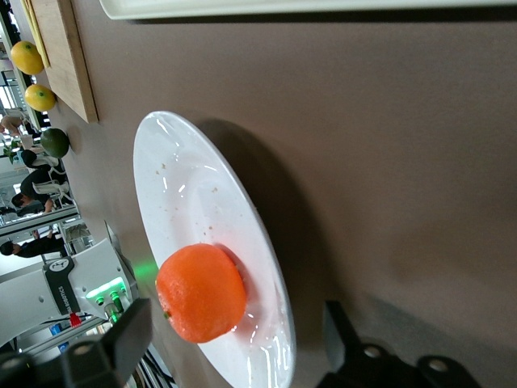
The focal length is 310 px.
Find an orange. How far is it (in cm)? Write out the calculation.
Pixel: (199, 287)
Edges: (180, 250), (222, 334)
Apparent span = √((222 − 180)² + (334 − 250)²) = 94 px
True span ≈ 6.7 cm
Depth = focal length × true span / apparent span = 310 × 6.7 / 94 = 22.1 cm
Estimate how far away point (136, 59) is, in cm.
30.0
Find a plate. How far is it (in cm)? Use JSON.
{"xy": [195, 201], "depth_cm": 25.7}
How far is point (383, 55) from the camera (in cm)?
11.4
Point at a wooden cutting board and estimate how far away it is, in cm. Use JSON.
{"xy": [67, 73], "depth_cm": 50.0}
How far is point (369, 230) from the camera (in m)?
0.142
